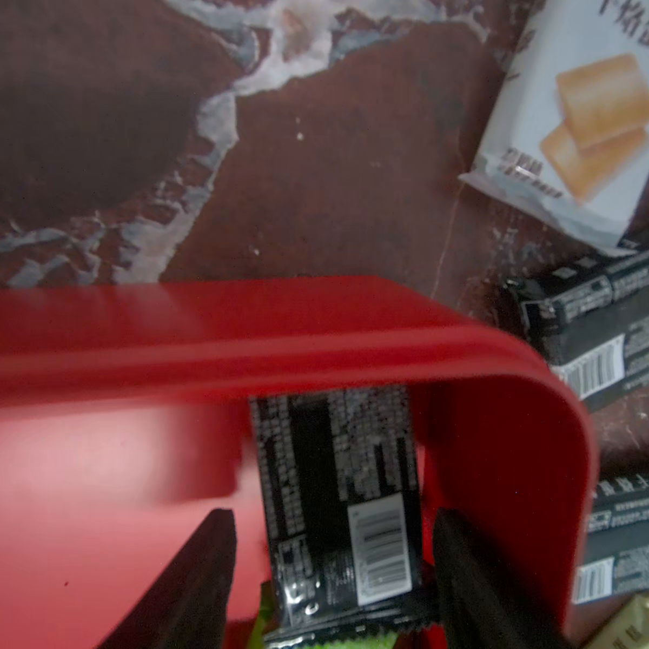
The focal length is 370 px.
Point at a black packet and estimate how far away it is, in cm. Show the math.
Location: (331, 448)
Opposite edges: (265, 524), (420, 507)
Apparent size = √((420 - 265)² + (524 - 507)²) = 156 px
Physical size ≈ 4.0 cm
Distance = focal length · physical size / apparent size = 370 · 4.0 / 156 = 9.5 cm
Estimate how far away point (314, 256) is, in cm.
9.9
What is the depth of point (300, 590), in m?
0.092
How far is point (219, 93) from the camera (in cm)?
8.5
